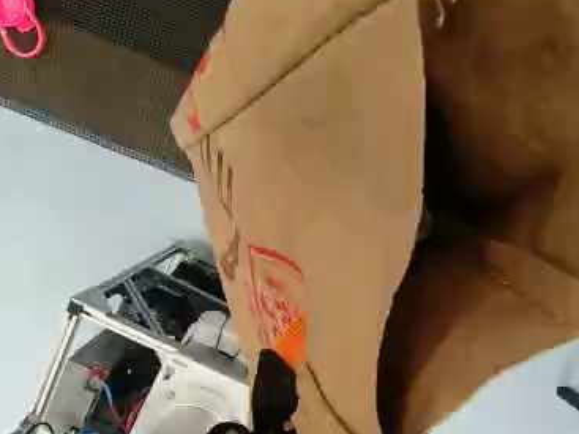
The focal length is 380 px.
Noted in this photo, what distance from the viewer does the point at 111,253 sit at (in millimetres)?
1206

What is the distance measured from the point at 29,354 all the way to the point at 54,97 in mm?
1145

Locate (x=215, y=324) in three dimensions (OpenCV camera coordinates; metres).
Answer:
(-0.149, 0.216, 0.742)

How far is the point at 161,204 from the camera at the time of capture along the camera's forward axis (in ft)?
3.866

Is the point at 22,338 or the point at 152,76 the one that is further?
the point at 22,338

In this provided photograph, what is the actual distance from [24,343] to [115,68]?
119.0cm

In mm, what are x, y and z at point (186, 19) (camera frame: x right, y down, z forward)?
(-116, -222, 479)

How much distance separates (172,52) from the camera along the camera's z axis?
48.5 cm

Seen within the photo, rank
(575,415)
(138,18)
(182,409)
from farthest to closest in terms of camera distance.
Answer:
(575,415) > (182,409) > (138,18)

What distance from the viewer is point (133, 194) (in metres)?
1.179

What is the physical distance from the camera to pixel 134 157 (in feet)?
1.651

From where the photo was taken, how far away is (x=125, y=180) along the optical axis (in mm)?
1174

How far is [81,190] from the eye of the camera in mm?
1185

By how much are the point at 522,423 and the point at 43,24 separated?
1659 millimetres

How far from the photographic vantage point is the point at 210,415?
24.02 inches

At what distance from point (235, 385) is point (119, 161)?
2.689ft

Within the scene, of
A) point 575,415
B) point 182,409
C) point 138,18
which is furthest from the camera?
point 575,415

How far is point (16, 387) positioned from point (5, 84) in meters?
1.244

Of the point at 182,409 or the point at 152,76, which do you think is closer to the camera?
the point at 152,76

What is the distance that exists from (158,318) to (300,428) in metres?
0.735

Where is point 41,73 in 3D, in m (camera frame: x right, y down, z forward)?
(-0.293, -0.167, 0.497)

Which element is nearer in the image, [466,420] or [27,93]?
[27,93]

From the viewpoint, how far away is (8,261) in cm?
122.7
